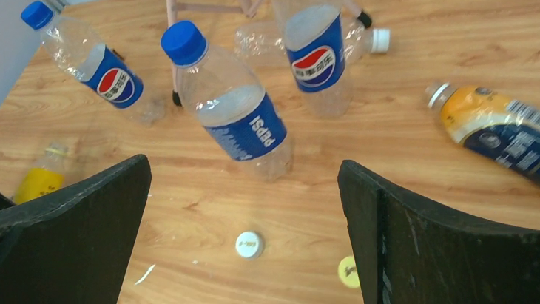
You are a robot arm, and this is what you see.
Input: Which side of the amber bottle near (511, 130), right or left in the image, would need padding to protect it from a sideways knock against the white cap near (248, 244)? Return JSON.
Output: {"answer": "left"}
Input: Fill the blank with right or left so the sentence is correct for the camera view: 'The gripper is not to the ___ of the amber bottle near (511, 130).'
Return JSON.
Output: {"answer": "right"}
Input: If you slide a card upward over the picture from the bottom, which of the white cap near (248, 244) or the amber bottle near (511, 130) disappears later? Return JSON.
Output: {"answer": "the amber bottle"}
